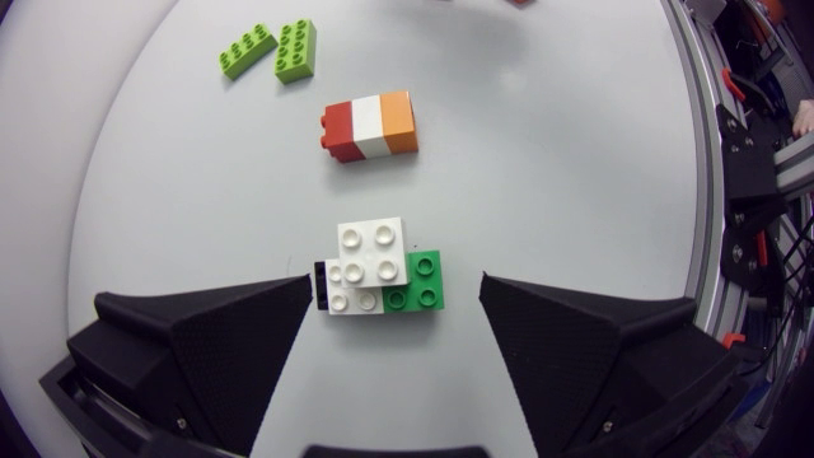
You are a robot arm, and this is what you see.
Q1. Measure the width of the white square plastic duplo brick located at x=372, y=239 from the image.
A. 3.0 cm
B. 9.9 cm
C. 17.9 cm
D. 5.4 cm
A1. A. 3.0 cm

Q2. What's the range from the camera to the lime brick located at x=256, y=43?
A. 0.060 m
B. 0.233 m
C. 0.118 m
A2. B. 0.233 m

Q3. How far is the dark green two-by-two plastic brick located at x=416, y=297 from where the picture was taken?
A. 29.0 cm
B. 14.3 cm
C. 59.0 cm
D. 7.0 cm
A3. B. 14.3 cm

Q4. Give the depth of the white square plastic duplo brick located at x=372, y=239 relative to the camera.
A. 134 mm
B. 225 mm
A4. A. 134 mm

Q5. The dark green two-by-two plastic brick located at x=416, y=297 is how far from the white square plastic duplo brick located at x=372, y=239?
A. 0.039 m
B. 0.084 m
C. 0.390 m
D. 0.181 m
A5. A. 0.039 m

